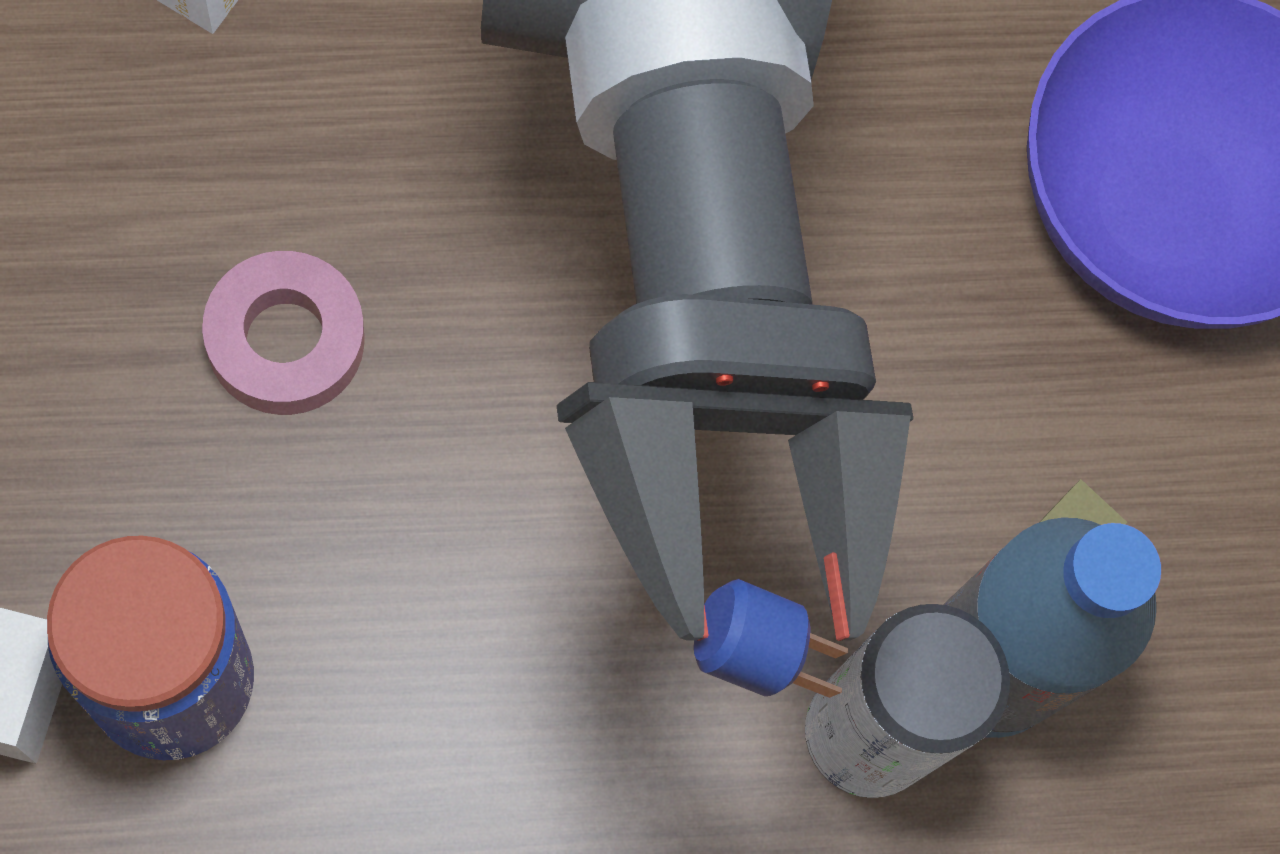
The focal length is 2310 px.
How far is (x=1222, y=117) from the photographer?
39.89 inches

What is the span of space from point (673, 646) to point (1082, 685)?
0.611 ft

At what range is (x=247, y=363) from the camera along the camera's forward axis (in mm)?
935

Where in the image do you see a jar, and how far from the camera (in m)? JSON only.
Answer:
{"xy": [150, 647], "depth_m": 0.797}

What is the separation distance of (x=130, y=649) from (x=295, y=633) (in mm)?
135

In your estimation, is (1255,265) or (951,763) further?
(1255,265)

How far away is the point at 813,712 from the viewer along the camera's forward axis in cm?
91.0

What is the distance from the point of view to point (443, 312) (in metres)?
0.97

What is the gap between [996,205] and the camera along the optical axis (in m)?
1.00

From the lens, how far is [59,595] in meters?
0.80

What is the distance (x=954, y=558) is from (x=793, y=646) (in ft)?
1.02

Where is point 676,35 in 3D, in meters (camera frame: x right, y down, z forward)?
(0.011, -0.117, 0.691)

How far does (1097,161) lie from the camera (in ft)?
3.31

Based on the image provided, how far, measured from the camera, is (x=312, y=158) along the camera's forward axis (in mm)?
982

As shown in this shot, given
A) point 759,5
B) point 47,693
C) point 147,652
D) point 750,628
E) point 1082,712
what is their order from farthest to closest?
point 1082,712 → point 47,693 → point 147,652 → point 759,5 → point 750,628

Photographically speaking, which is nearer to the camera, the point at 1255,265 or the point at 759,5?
the point at 759,5

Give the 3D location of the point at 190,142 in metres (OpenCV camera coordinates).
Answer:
(-0.191, -0.121, 0.979)

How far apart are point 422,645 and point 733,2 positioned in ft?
1.11
